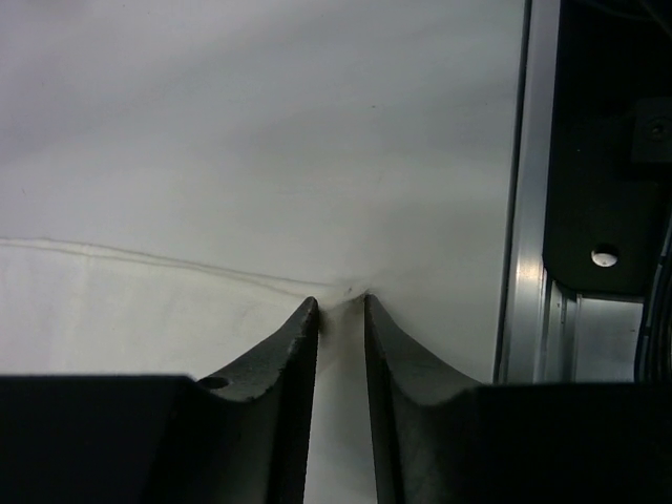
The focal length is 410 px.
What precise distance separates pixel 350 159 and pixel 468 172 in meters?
0.051

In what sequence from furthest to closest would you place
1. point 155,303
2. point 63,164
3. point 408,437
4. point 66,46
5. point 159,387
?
point 66,46 → point 63,164 → point 155,303 → point 408,437 → point 159,387

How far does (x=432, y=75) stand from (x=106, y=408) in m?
0.157

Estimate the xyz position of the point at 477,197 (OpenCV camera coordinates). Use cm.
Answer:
(4.6, -1.9, 13.9)

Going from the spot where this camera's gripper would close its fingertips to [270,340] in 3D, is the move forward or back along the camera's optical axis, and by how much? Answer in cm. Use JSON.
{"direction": "back", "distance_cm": 4.5}

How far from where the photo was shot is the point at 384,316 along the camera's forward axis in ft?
0.419

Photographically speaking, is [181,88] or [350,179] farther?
[181,88]

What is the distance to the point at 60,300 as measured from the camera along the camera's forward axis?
29.0cm

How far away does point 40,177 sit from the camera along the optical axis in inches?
13.77

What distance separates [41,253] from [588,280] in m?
0.369

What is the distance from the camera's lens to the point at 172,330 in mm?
215

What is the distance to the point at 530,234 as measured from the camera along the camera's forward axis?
0.126 meters

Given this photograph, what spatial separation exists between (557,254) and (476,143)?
1.93 inches

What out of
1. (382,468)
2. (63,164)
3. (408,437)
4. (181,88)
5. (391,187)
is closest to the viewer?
(408,437)

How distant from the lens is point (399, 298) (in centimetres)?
14.8

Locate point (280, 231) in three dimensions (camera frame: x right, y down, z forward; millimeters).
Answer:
(-27, -10, 186)

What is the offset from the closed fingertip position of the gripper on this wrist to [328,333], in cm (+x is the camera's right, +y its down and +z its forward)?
(-0.4, 1.3, 1.3)

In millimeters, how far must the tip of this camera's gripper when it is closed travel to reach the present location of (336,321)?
14

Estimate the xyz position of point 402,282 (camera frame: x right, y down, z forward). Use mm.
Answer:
(22, 10, 148)

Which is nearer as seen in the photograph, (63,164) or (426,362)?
(426,362)

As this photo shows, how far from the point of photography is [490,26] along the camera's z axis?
0.481 ft

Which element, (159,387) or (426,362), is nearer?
(159,387)

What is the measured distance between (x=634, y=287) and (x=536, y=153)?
0.049 meters

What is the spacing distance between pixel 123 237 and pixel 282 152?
5.25 inches

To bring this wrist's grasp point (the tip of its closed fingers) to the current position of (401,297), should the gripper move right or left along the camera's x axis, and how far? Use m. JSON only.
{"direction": "right", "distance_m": 0.023}

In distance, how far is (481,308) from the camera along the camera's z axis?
13.2cm

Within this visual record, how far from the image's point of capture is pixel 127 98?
0.946 ft
